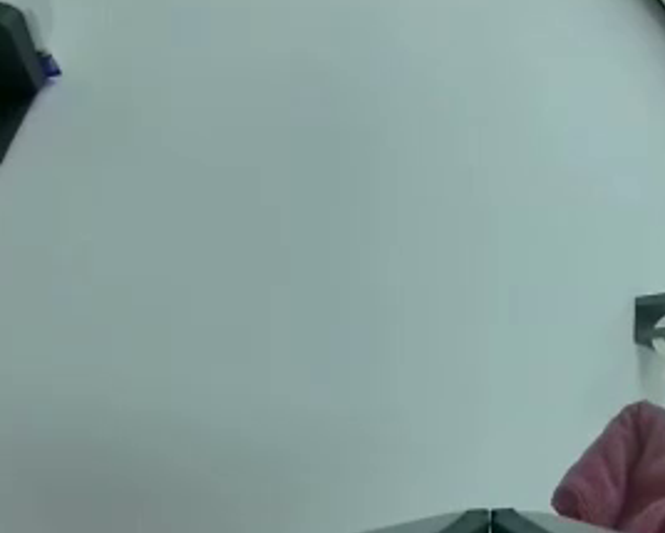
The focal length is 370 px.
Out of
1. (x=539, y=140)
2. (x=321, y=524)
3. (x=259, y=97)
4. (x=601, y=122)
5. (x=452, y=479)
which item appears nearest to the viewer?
(x=321, y=524)

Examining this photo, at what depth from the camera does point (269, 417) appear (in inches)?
14.21

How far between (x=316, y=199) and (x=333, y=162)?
53 millimetres

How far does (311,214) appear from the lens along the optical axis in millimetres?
426

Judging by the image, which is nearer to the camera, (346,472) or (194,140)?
(346,472)

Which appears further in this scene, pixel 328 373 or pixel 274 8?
pixel 274 8

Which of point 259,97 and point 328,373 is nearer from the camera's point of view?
point 328,373

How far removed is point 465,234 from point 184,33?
420 mm

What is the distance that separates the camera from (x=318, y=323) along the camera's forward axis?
0.398 metres

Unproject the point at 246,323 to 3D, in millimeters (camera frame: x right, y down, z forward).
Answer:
(-83, 53, 379)

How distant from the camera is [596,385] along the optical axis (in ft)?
1.644

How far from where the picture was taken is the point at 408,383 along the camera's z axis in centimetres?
40.8

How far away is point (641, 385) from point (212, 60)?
0.873 meters

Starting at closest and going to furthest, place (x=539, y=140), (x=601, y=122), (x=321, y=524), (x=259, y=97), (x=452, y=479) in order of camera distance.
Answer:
(x=321, y=524) → (x=452, y=479) → (x=259, y=97) → (x=539, y=140) → (x=601, y=122)

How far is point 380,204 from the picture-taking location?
1.492 ft

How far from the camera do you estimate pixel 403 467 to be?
0.379m

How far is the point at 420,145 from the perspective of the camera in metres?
0.495

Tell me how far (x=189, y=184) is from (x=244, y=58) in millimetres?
169

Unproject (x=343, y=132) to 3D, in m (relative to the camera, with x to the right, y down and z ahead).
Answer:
(0.008, -0.160, 0.462)

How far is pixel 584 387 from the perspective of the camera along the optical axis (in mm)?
489

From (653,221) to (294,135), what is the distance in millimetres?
820

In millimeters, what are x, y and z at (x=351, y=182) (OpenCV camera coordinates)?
(19, -97, 449)

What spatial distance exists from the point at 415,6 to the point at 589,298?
574 millimetres
